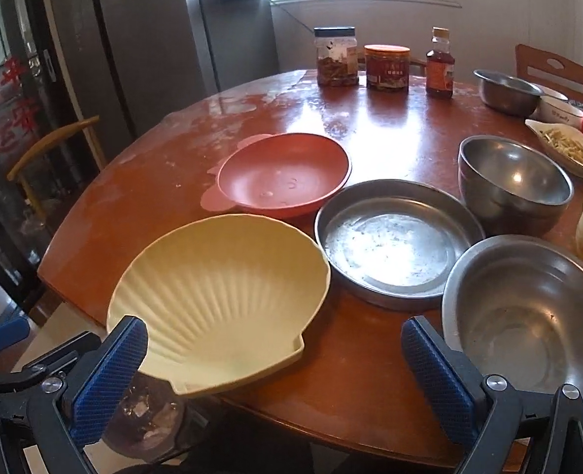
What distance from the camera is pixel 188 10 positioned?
2.428 ft

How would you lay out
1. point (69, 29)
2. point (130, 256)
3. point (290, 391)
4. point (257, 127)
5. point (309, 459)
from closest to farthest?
point (290, 391) → point (130, 256) → point (309, 459) → point (257, 127) → point (69, 29)

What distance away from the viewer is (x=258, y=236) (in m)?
0.23

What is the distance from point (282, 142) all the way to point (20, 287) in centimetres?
173.9

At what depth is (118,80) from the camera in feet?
3.35

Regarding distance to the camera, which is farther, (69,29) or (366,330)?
(69,29)

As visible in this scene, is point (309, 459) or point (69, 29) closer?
point (309, 459)

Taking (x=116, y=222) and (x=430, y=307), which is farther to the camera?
(x=116, y=222)

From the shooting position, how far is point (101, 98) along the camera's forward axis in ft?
3.69

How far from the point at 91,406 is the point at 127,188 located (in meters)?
0.36

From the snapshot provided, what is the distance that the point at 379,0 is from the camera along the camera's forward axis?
40.59 inches

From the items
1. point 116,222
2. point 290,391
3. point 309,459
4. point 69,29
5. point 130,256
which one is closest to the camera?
point 290,391

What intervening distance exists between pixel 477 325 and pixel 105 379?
204 mm

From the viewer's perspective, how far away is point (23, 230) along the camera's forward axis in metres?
1.04

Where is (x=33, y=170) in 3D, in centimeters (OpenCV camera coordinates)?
(-139.0, -35.3, 118.0)

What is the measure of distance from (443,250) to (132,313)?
0.24m

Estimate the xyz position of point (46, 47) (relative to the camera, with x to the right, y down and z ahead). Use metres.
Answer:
(-1.289, -1.008, 0.970)

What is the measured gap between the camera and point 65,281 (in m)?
0.24

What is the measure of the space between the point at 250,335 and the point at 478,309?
0.500 ft

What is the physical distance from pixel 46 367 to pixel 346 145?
0.38 m

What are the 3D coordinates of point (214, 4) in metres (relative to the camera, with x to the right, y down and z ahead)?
(-0.266, -0.839, 0.835)

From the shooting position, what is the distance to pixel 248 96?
611 millimetres

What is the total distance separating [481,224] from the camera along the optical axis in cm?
21.9
